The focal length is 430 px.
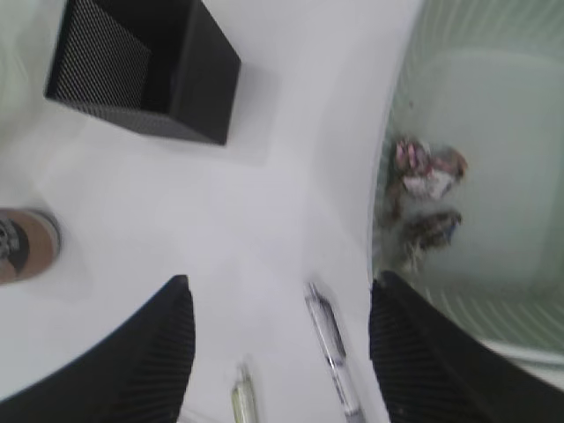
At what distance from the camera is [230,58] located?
11.60 inches

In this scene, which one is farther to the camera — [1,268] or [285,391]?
[285,391]

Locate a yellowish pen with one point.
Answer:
(242, 401)

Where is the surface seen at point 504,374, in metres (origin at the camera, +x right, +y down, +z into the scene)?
(0.036, 0.029, 0.072)

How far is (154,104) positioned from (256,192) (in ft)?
0.338

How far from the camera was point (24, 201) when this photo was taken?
1.133ft

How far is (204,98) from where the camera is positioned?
261 mm

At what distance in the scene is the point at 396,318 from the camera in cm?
9.6

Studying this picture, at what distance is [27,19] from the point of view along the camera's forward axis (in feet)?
1.139

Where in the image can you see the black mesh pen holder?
[141, 66]

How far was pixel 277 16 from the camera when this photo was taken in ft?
1.063

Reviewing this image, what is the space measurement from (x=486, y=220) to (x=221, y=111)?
0.195 m

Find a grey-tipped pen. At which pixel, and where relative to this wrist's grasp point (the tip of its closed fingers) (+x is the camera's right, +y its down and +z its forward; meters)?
(333, 352), offset (0.035, 0.083, 0.177)

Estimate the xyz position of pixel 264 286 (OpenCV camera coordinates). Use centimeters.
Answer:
(-1.4, 6.7, 31.5)

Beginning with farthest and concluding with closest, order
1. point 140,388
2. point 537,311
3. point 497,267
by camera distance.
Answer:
1. point 497,267
2. point 537,311
3. point 140,388

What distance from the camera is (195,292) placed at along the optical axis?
32.3 cm

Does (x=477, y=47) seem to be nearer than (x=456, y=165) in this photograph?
No

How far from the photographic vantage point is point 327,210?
31.1 centimetres

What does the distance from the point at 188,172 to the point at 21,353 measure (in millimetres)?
194

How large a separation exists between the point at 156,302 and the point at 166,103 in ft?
0.836
